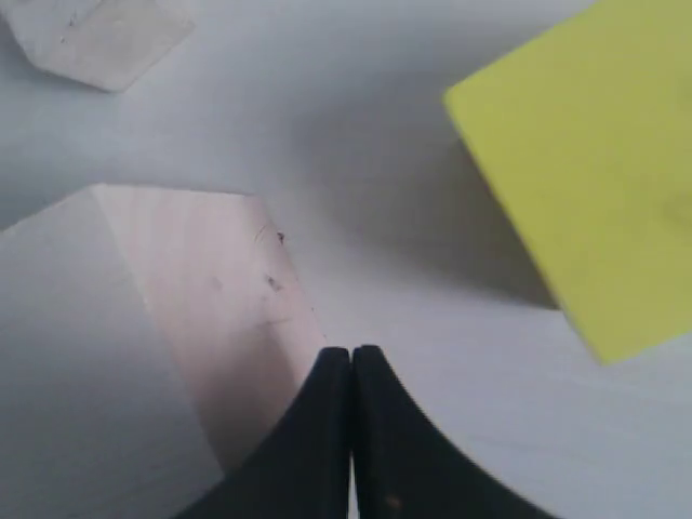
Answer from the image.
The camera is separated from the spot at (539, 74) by 10.3 cm.
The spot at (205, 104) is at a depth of 18.7 cm.
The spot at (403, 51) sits 16.9 cm from the camera.
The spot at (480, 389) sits 16.6 cm from the camera.
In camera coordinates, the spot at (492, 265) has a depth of 16.4 cm.
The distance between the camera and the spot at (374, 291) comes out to 17.3 cm.
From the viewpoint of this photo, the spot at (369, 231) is 17.3 cm away.
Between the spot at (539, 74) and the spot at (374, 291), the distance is 9.0 cm.
